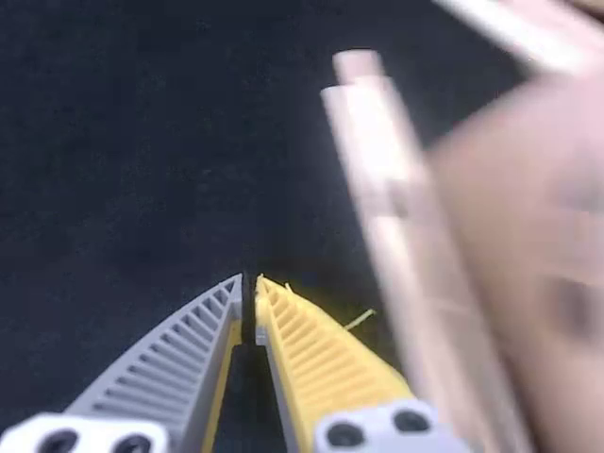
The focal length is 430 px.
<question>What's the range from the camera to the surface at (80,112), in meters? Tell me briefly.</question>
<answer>About 0.139 m from the camera.</answer>
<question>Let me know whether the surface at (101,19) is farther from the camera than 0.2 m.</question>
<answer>No</answer>
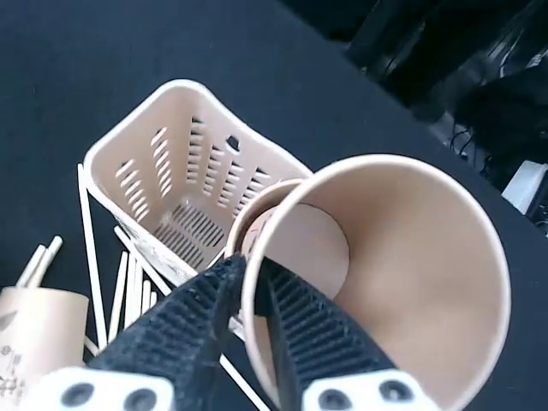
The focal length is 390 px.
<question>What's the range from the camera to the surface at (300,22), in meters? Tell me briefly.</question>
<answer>About 0.382 m from the camera.</answer>
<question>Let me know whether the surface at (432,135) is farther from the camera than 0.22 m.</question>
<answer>Yes</answer>
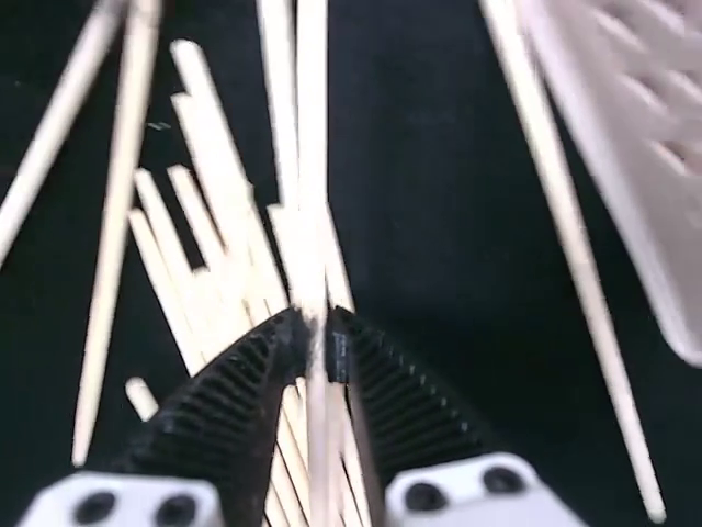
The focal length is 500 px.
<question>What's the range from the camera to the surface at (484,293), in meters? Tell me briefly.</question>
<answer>About 0.152 m from the camera.</answer>
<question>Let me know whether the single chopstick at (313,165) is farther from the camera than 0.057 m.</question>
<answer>Yes</answer>
